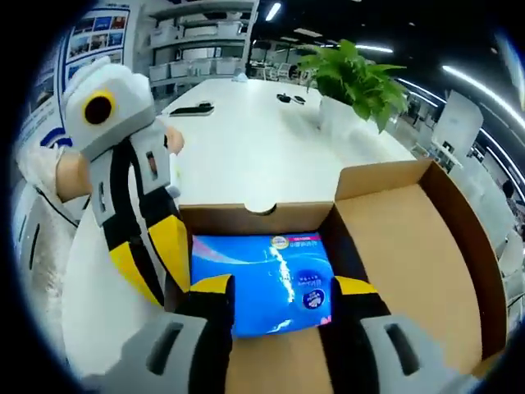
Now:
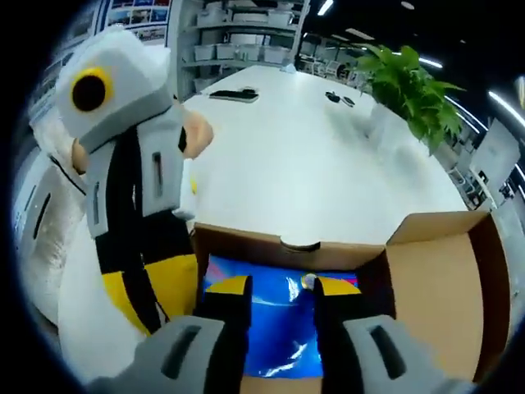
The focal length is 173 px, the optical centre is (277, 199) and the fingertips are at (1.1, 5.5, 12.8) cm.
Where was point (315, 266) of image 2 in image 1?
[280, 228]
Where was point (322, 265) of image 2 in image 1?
[286, 226]
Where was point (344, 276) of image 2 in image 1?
[308, 235]
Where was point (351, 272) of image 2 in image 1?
[315, 231]
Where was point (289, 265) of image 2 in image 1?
[259, 231]
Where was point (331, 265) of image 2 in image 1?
[293, 225]
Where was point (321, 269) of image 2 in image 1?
[287, 231]
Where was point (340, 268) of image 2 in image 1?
[303, 228]
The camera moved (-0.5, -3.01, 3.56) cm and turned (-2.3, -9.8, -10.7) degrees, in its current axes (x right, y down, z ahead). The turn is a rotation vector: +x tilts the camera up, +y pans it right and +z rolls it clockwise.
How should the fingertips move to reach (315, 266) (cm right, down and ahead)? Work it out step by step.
Match in image 1: (280, 228)
Lens distortion: too large to triangulate
Estimated depth ≈ 13.6 cm
Right of the camera ≈ 3.2 cm
Down from the camera ≈ 5.6 cm
From the fingertips = (right, down, depth) - fingertips = (3.2, 5.6, 13.6) - (1.1, 5.5, 12.8) = (2.1, 0.1, 0.8) cm
Between the fingers? maybe
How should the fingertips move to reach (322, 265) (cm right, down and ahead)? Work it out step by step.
Match in image 1: (286, 226)
Lens distortion: too large to triangulate
Estimated depth ≈ 13.5 cm
Right of the camera ≈ 3.9 cm
Down from the camera ≈ 5.5 cm
From the fingertips = (right, down, depth) - fingertips = (3.9, 5.5, 13.5) - (1.1, 5.5, 12.8) = (2.8, 0.0, 0.7) cm
Between the fingers? maybe
